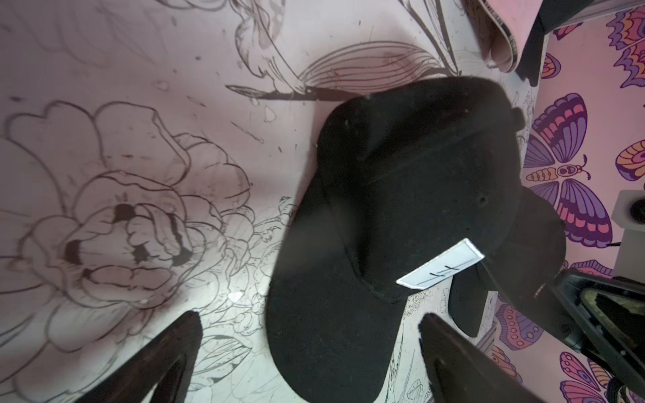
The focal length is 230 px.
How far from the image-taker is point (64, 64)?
0.243 ft

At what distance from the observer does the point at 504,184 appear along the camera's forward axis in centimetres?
12.8

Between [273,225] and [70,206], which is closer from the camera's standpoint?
[70,206]

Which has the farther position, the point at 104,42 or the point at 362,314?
the point at 362,314

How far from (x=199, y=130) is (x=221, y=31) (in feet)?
0.140

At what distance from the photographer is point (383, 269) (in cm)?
15.0

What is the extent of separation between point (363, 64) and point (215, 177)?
12.3 cm

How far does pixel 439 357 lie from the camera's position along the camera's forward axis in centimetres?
8.3

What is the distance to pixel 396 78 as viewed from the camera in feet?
0.596

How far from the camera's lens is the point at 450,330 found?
7.9 cm

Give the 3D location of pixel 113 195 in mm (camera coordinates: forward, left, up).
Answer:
(86, 76, 0)

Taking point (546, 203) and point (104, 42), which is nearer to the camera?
point (104, 42)

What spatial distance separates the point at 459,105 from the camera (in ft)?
0.380

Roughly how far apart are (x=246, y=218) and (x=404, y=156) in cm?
9.0

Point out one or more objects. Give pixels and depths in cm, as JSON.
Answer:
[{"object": "patch cap", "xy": [401, 195], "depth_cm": 13.0}, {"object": "worktop", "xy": [139, 87], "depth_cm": 8.6}]

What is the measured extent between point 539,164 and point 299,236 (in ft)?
2.338

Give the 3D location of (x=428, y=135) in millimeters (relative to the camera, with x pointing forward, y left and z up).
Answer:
(116, -60, 30)

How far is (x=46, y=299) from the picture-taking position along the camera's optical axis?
0.261 ft
